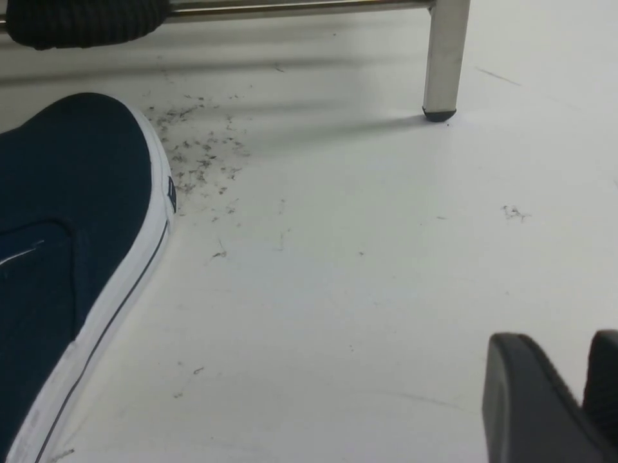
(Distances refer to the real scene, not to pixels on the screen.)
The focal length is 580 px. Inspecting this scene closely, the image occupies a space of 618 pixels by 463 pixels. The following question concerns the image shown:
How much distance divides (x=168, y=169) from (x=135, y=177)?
3.7cm

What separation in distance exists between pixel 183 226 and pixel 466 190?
0.166m

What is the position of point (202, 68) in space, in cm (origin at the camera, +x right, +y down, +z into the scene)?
(-8.4, -13.0, 47.1)

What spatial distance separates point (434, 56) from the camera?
14.60 inches

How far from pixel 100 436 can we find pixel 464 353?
15.9 cm

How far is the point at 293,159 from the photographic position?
37.4cm

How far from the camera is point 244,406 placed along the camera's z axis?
0.246 m

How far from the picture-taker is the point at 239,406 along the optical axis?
0.806 ft

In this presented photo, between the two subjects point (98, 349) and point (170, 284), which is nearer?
point (98, 349)

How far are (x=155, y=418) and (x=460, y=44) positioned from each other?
10.98 inches

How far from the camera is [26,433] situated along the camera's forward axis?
0.700 ft

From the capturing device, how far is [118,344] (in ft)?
0.893

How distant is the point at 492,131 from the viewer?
390 millimetres

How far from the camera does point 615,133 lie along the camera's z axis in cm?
38.3

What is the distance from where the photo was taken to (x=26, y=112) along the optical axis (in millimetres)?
431

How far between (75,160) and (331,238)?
134mm

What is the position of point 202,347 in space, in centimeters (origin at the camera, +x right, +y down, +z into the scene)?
(-4.9, 5.3, 26.9)

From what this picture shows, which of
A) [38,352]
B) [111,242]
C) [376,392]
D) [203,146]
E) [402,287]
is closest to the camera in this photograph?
[38,352]

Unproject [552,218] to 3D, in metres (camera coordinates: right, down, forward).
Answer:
(0.136, -0.007, 0.324)

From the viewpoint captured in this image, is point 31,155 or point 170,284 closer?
point 31,155

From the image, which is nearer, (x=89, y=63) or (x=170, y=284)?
(x=170, y=284)

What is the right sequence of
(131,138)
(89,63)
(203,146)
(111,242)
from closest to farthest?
(111,242) → (131,138) → (203,146) → (89,63)

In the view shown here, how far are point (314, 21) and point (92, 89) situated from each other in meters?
0.204
